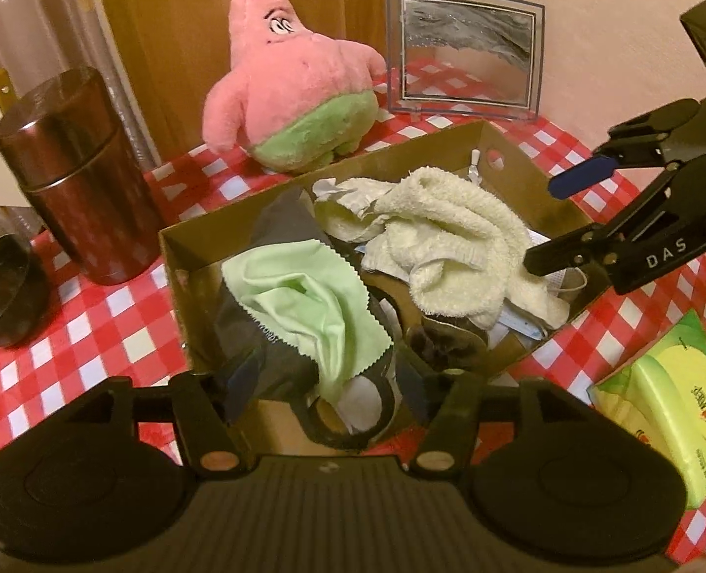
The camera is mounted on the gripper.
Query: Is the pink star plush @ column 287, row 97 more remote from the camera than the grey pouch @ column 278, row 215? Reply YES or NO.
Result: YES
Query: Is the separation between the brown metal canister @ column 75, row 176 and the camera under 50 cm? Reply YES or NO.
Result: YES
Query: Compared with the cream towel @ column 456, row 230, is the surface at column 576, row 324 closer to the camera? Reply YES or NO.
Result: NO
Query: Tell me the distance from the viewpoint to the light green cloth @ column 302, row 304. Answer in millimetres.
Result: 213 mm from the camera.
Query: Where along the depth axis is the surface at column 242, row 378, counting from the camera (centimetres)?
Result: Somewhere near 11.4 cm.
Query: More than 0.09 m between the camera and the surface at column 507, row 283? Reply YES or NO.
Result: YES
